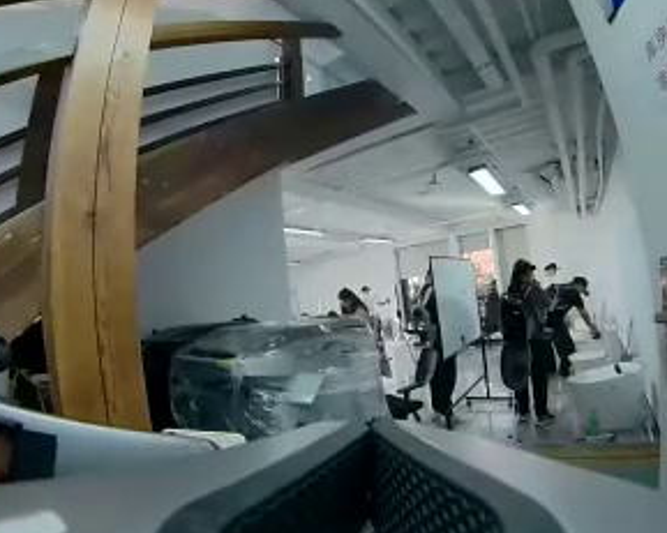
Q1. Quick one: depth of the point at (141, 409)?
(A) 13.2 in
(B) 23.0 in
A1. B

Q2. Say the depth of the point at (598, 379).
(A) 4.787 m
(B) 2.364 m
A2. B

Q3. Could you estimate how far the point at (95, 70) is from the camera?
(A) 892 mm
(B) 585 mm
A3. B

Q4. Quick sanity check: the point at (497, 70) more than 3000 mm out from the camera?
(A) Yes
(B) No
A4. B

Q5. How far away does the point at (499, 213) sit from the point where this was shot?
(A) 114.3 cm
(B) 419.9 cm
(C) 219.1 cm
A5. B

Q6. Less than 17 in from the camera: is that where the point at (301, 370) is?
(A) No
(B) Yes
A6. A

